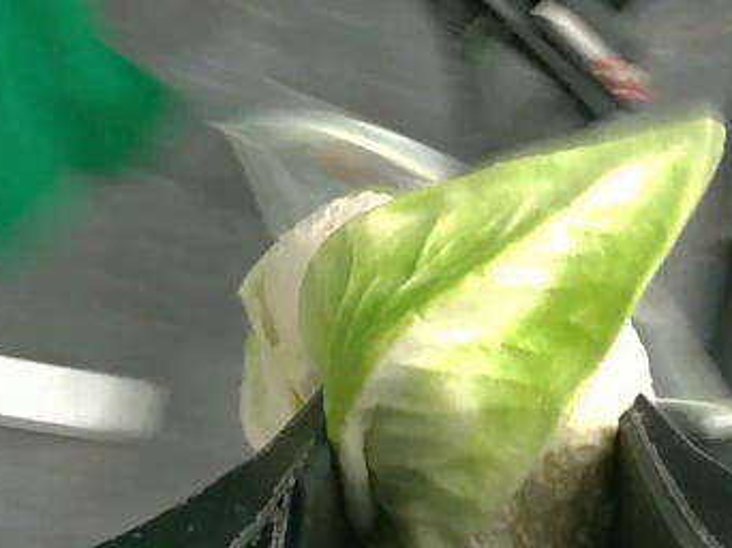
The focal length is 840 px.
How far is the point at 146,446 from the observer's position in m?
0.438

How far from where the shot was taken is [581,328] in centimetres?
11.5

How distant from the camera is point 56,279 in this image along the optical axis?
0.464 meters

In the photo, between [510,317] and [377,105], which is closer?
[510,317]

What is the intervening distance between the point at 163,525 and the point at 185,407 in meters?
0.370

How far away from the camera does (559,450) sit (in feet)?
0.384

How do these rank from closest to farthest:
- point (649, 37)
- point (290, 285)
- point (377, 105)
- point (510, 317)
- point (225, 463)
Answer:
point (510, 317) → point (290, 285) → point (225, 463) → point (377, 105) → point (649, 37)

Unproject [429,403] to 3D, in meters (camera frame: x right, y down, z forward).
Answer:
(0.009, 0.018, 0.113)

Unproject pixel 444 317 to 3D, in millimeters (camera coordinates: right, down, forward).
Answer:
(11, 6, 113)

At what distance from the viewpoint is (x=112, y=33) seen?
534 mm

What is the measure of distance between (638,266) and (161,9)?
491mm

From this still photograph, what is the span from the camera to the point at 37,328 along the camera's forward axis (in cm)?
45.1

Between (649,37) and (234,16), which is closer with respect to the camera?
(234,16)

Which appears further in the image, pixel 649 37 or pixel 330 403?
pixel 649 37

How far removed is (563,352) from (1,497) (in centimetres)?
37.0

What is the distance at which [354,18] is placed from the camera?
0.584 meters

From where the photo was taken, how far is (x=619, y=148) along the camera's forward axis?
11.9 centimetres

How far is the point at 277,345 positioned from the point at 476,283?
0.048 metres

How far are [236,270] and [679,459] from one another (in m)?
0.404

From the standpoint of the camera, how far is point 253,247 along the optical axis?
19.50 inches

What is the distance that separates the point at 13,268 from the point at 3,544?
13.8cm

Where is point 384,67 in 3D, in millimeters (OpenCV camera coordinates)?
(13, -139, 572)

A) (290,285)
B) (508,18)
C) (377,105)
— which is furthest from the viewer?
(377,105)
